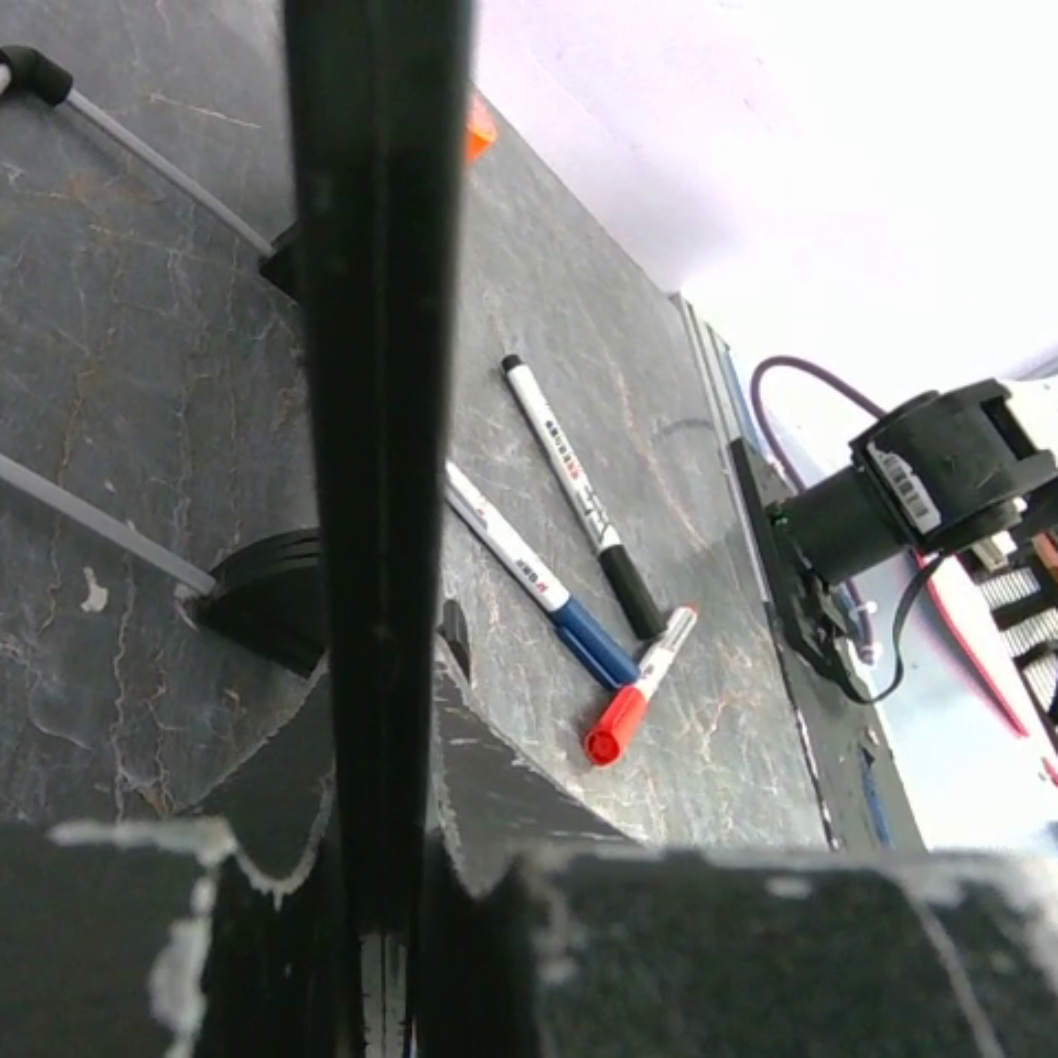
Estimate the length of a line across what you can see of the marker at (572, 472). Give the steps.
Physical size ≈ 14.1 cm
Edge pixels: (512, 355), (656, 637)
Size in the image = √((656 - 512)² + (637 - 355)²) = 317 px
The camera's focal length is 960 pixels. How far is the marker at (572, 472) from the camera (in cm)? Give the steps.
Distance = focal length · physical size / size in the image = 960 · 14.1 / 317 = 42.7 cm
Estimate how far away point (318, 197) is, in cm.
4.3
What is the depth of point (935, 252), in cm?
79.5
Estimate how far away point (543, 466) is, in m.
0.42
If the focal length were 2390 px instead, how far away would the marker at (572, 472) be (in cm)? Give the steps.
Distance = focal length · physical size / size in the image = 2390 · 14.1 / 317 = 106.3 cm
